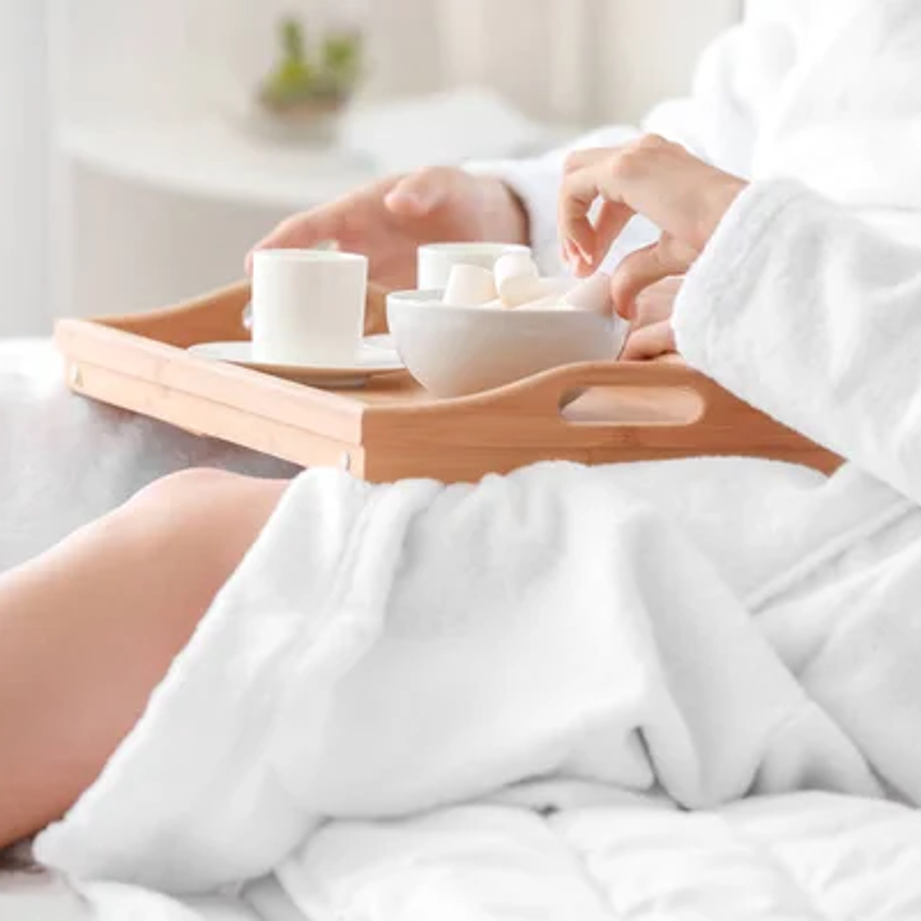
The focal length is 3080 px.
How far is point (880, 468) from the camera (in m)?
1.554
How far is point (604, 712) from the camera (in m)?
1.466
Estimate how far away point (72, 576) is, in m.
1.497
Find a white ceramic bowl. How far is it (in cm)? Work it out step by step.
Location: (493, 341)
Endpoints: (392, 337), (622, 341)
Size in pixels = sqrt((622 - 392)**2 + (341 - 337)**2) = 230 px
Physical size ~ 12.8 cm
Distance from the camera = focal length * physical size / size in pixels = 3080 * 12.8 / 230 = 171.4 cm
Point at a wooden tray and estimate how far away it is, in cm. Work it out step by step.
Location: (408, 415)
Endpoints: (70, 367), (836, 463)
Size in pixels = sqrt((836 - 70)**2 + (463 - 367)**2) = 772 px
Physical size ~ 41.0 cm
Distance from the camera = focal length * physical size / size in pixels = 3080 * 41.0 / 772 = 163.6 cm
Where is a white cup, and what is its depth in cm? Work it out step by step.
Location: (307, 305)
Endpoints: (300, 249), (316, 364)
Size in pixels = sqrt((316 - 300)**2 + (364 - 249)**2) = 116 px
Physical size ~ 6.9 cm
Distance from the camera = focal length * physical size / size in pixels = 3080 * 6.9 / 116 = 183.2 cm
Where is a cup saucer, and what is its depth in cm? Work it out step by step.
Location: (311, 371)
Endpoints: (189, 353), (404, 369)
Size in pixels = sqrt((404 - 189)**2 + (369 - 353)**2) = 216 px
Physical size ~ 12.8 cm
Distance from the camera = focal length * physical size / size in pixels = 3080 * 12.8 / 216 = 182.5 cm
